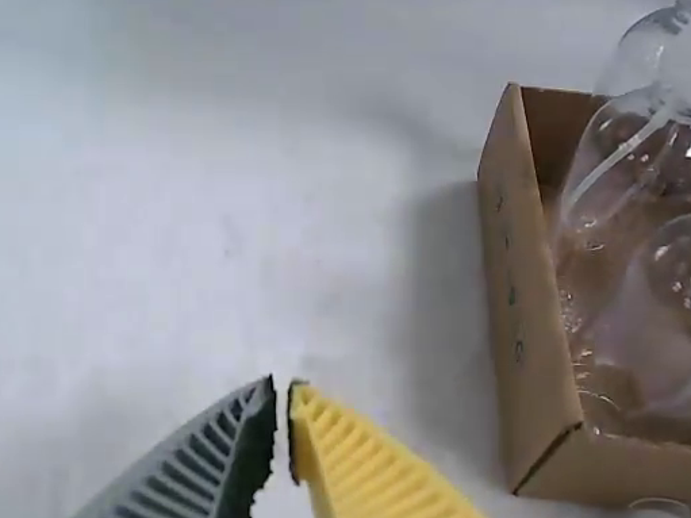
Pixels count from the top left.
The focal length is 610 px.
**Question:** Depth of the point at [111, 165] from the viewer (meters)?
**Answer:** 0.267 meters

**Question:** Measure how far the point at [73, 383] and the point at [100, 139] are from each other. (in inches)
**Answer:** 4.8 inches

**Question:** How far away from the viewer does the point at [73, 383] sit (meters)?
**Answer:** 0.203 meters

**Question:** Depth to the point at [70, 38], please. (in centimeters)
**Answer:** 32.2 centimeters

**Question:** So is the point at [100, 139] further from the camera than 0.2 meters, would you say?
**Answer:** Yes

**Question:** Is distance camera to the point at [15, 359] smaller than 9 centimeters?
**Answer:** No

